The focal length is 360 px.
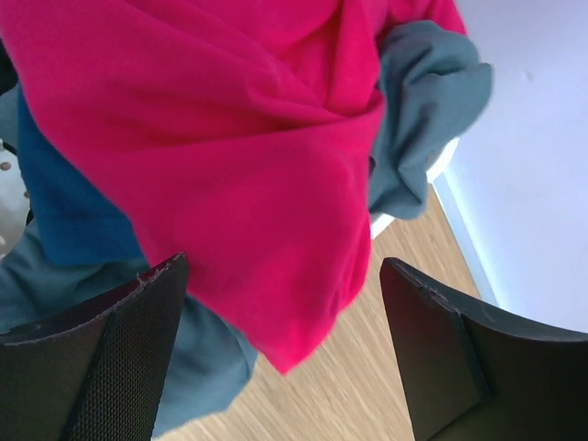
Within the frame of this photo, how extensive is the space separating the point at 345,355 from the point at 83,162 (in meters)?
0.303

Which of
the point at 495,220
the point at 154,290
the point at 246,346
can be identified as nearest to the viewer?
the point at 154,290

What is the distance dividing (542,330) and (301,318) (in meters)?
0.108

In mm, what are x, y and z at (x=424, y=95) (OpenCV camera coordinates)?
(82, -81, 228)

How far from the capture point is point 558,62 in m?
0.276

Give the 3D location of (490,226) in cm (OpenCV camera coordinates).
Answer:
(23.0, 0.5, 42.2)

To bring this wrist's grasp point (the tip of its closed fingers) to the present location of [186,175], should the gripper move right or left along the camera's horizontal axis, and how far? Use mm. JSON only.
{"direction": "left", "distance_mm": 40}

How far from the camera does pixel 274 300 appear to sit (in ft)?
0.539

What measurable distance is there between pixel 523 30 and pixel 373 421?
38.9cm

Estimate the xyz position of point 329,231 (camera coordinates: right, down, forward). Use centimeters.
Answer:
(1.5, 0.4, 16.0)

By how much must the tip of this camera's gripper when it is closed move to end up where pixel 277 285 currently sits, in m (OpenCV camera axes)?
(-0.005, 0.010, 0.014)

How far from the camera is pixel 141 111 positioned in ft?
0.456

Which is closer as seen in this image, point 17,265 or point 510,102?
point 17,265

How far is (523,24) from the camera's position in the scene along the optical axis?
0.913 feet

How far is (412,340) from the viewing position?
116 millimetres

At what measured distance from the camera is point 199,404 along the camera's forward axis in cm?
19.8

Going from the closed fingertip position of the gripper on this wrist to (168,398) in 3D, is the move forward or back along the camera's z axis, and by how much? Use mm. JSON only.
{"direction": "forward", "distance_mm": 38}

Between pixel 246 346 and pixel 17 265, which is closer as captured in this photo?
pixel 17 265

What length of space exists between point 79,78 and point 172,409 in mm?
162

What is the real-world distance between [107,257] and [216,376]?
0.088m

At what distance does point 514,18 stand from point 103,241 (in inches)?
13.16

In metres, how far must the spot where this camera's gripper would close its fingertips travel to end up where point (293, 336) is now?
0.041

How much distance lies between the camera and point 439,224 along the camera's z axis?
0.415 metres

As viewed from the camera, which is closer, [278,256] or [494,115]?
[278,256]

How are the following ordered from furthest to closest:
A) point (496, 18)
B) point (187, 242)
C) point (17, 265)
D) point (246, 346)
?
point (496, 18) → point (246, 346) → point (17, 265) → point (187, 242)

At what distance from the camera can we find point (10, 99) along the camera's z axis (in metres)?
0.170

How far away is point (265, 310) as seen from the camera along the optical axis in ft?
0.539
